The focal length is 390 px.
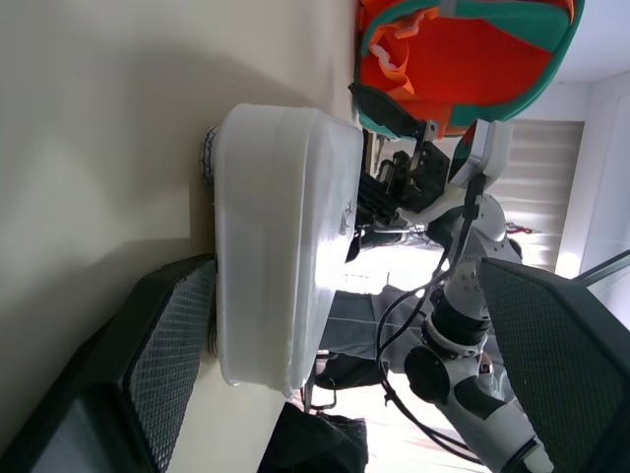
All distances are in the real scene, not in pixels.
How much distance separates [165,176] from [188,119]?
1.5 centimetres

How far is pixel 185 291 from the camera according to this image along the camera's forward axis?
7.2 centimetres

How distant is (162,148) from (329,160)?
0.035 metres

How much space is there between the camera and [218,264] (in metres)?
0.089

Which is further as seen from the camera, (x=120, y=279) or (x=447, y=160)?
(x=447, y=160)

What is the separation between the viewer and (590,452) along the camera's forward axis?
6.1 centimetres

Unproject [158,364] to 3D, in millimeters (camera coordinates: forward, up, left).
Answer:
(65, -21, 26)

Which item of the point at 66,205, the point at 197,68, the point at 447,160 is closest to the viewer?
the point at 66,205

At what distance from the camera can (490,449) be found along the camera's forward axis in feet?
1.093

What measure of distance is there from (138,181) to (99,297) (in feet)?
0.073

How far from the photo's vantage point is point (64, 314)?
6.2 centimetres

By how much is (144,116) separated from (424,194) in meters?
0.237

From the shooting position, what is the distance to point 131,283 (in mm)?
76

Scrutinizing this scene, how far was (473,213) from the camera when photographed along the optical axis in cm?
27.0

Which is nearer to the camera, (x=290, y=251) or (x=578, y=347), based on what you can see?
(x=578, y=347)

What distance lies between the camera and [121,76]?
0.216 feet

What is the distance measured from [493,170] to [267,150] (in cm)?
22.3

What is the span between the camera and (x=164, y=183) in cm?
8.0

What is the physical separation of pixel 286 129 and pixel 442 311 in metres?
0.333

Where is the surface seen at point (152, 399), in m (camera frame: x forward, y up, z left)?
(0.062, -0.026, 0.026)

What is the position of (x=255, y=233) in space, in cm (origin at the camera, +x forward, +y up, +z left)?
(8.6, 0.1, 1.3)

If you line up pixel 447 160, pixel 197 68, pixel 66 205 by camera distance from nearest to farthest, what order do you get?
1. pixel 66 205
2. pixel 197 68
3. pixel 447 160

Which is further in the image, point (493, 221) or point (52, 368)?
point (493, 221)
